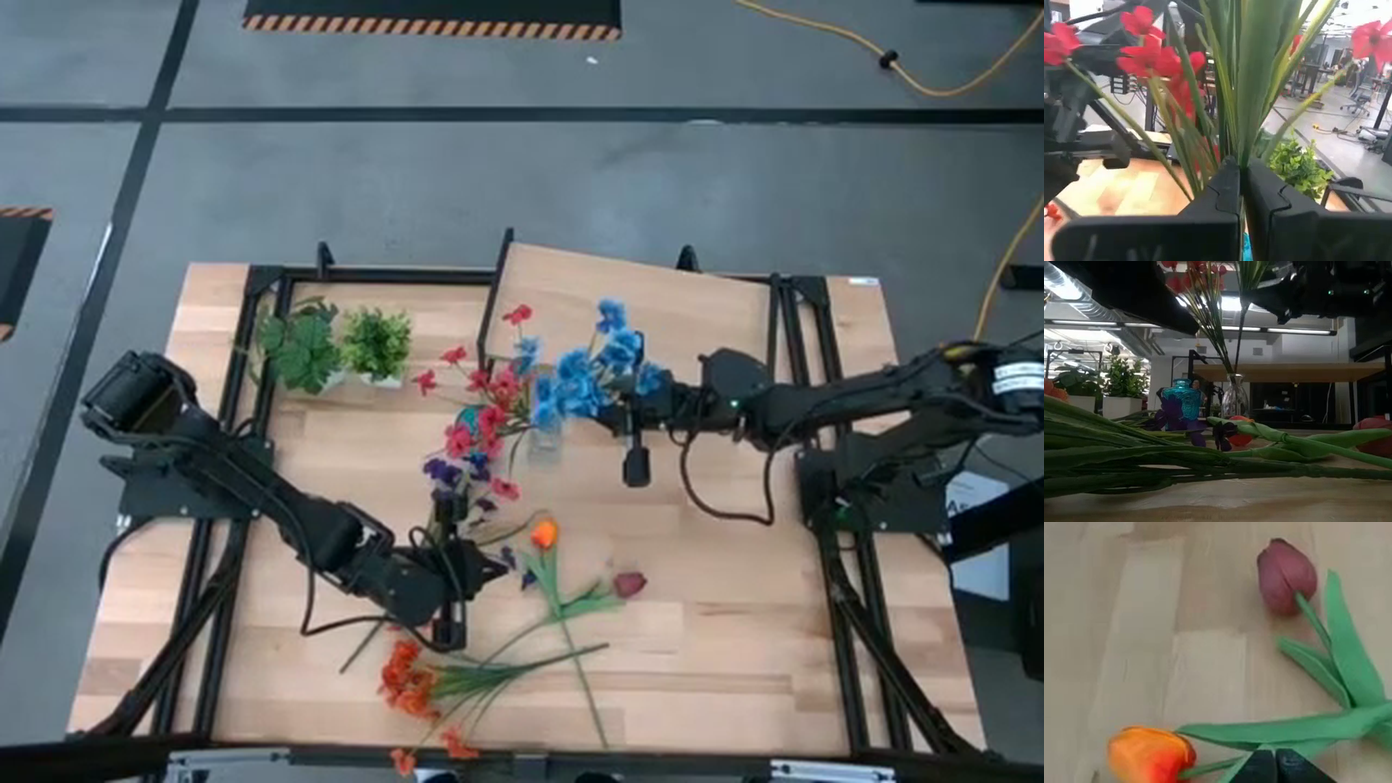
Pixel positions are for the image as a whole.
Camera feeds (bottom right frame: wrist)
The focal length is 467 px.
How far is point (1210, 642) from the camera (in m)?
0.292
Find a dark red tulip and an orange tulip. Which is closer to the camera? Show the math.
Dark red tulip: at (1287, 573), depth ≈ 26.6 cm
Orange tulip: at (1152, 763), depth ≈ 21.5 cm
Compare the depths: 21.5 < 26.6
Answer: orange tulip
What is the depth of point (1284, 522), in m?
0.343
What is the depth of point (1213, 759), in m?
0.246
